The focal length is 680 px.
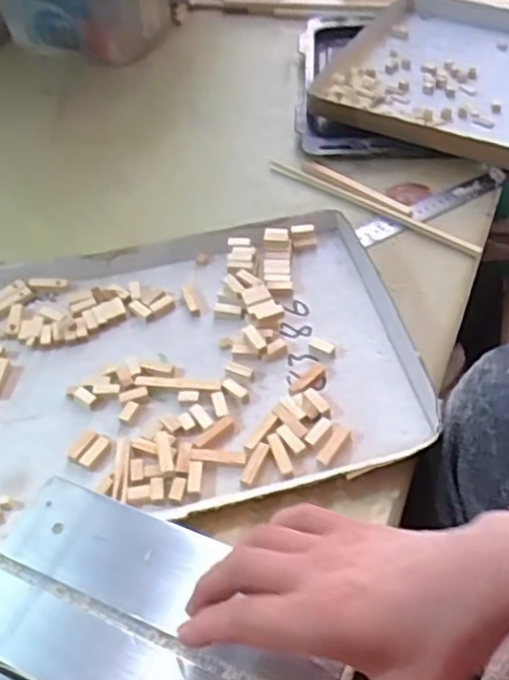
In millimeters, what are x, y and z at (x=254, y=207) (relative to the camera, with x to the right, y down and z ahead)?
(1, -158, 802)

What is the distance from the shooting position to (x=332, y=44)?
3.399 ft

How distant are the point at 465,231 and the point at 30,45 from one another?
30.51 inches

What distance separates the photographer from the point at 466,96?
849mm

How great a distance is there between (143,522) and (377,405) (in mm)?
231

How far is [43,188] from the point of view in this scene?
85.8 cm

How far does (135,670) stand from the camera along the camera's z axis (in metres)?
0.383

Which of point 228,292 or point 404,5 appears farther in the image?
point 404,5

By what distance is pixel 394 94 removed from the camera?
86.9 centimetres

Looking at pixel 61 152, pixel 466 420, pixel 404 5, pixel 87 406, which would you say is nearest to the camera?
pixel 466 420

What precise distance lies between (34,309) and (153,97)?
44.0 centimetres

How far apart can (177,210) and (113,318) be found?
0.206 m

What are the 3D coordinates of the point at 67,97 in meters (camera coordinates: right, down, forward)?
(-0.279, -0.363, 1.004)

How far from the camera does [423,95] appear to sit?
865 millimetres

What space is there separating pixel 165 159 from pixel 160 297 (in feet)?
0.859

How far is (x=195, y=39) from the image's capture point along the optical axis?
3.547 ft

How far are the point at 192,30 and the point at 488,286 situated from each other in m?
0.708

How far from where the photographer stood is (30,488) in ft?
1.804

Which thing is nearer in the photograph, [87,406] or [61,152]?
[87,406]

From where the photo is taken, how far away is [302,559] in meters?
0.346

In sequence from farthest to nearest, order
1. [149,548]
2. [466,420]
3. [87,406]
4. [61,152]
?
[61,152]
[87,406]
[466,420]
[149,548]

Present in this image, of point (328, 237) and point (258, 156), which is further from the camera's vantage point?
point (258, 156)

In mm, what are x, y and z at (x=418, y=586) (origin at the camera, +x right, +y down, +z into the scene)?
(75, 113, 311)
